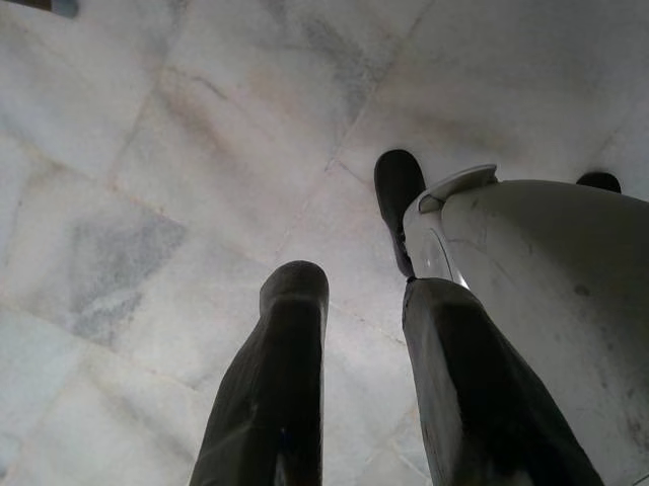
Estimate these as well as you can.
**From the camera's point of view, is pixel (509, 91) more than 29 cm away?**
yes

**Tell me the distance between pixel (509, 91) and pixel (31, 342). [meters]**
0.862 m

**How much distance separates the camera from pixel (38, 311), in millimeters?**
687 mm

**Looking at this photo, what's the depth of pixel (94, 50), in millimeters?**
599 mm

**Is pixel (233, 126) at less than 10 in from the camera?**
no

